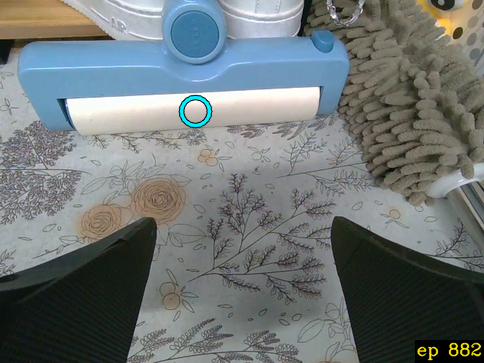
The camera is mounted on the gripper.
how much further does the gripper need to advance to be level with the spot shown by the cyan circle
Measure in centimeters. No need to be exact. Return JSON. {"result_cm": 10}
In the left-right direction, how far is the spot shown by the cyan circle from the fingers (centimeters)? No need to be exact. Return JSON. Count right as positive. {"right_cm": -3}
